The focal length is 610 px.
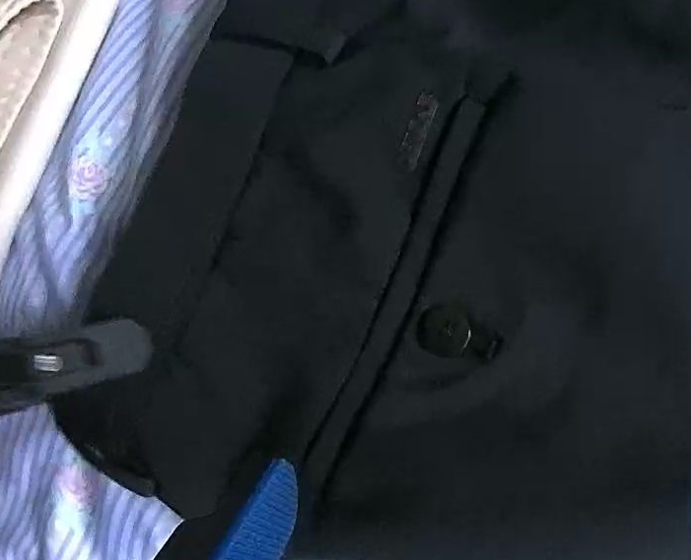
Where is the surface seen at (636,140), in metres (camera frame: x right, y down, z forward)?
(0.090, -0.045, 0.173)

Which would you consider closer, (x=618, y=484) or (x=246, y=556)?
(x=246, y=556)

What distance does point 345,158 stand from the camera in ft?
0.660

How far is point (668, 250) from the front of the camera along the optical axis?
16.7 centimetres

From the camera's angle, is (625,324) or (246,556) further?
(625,324)

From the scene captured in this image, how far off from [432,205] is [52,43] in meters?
0.190

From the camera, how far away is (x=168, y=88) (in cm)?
23.3

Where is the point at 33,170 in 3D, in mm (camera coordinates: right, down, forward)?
(-142, -47, 243)

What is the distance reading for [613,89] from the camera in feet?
0.578

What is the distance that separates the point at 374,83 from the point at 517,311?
0.298 feet

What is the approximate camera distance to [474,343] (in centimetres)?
18.1

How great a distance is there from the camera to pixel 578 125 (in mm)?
179

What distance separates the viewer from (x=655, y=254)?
0.168 meters

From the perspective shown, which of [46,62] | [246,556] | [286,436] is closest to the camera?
[246,556]

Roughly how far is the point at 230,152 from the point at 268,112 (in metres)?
0.020

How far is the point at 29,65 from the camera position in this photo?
239mm

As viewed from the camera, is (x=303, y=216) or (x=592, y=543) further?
(x=303, y=216)

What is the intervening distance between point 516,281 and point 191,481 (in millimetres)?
125

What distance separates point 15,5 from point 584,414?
0.940ft

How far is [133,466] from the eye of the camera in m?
0.198

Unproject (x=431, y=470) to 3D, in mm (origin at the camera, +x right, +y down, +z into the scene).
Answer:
(24, 58, 177)

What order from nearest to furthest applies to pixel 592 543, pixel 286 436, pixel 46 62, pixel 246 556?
pixel 246 556 → pixel 592 543 → pixel 286 436 → pixel 46 62

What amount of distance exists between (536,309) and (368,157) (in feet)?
0.242
